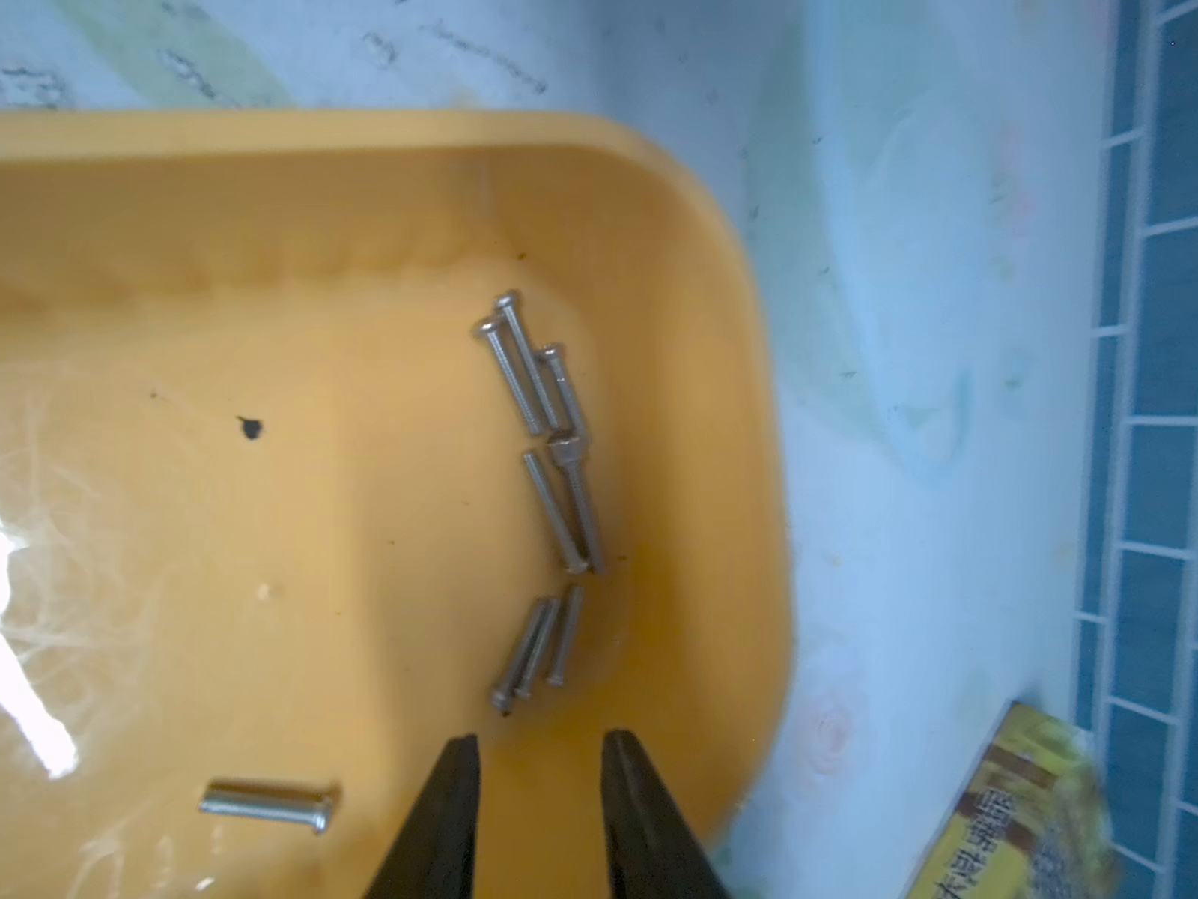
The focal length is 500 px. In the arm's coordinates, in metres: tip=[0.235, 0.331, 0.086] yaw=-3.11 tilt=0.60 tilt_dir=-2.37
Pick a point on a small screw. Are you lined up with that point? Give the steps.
Small screw: at (488, 329)
Where the gripper would land if it went straight down: (429, 623)
Offset right in the image ≈ 0.018 m
Offset up in the image ≈ 0.084 m
Image right, in the arm's axes = (cos(yaw), sin(yaw)) = (cos(-3.11), sin(-3.11)) = (-1.000, -0.032)
Image up, in the arm's axes = (-sin(yaw), cos(yaw)) = (0.032, -1.000)
Move = offset right * image right + offset up * image up = 0.018 * (-1.000, -0.032) + 0.084 * (0.032, -1.000) = (-0.015, -0.085) m
Target = tip + move = (0.235, 0.331) + (-0.015, -0.085) = (0.220, 0.246) m
Length of the move = sqrt((-0.015)^2 + (-0.085)^2) = 0.086 m
Lined up (within 0.02 m)? 0.086 >= 0.02, so no
